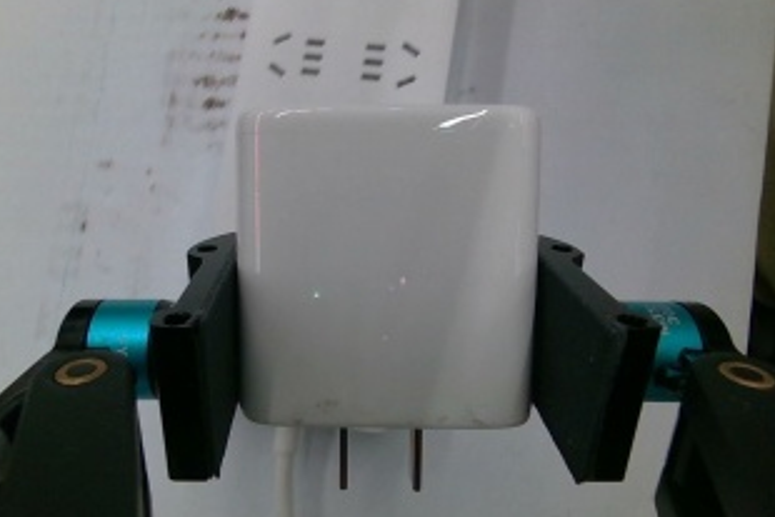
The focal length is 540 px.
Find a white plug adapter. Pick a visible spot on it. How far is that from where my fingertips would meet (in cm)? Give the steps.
Where the fingertips would meet: at (378, 276), depth ≈ 11.2 cm
White plug adapter: at (386, 191), depth ≈ 8.6 cm
Ahead = object depth - fingertip depth = 8.6 - 11.2 = -2.6 cm
Right of the fingertips ≈ -0.1 cm
Down from the fingertips ≈ -1.4 cm
Total distance = √(ahead² + right² + down²) = √((-2.6)² + (-0.1)² + (-1.4)²) = 3.0 cm
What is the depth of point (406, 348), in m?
0.088
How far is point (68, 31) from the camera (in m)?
0.273
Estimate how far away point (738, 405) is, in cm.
6.3
